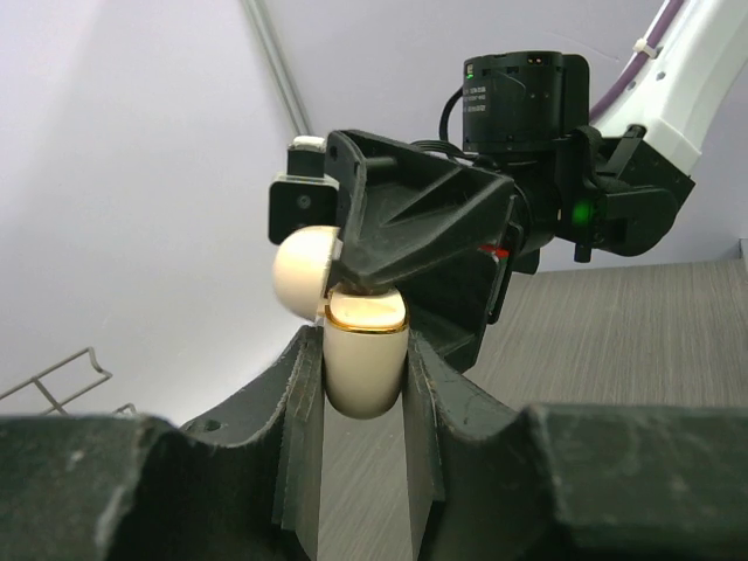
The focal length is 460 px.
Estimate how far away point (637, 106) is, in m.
0.284
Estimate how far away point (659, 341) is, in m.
0.558
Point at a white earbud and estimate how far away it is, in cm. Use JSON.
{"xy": [365, 339], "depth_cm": 11.2}
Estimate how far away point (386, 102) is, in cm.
85.5
